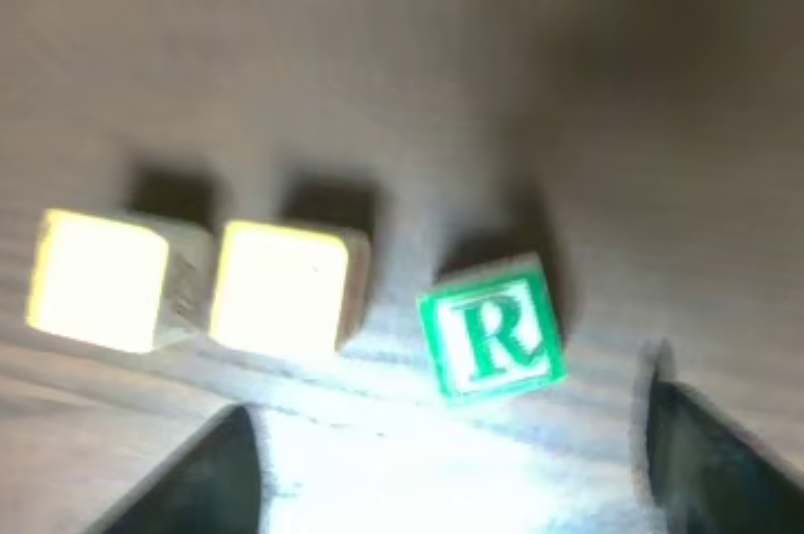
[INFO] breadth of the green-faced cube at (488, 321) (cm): 3
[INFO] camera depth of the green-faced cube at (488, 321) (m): 0.17
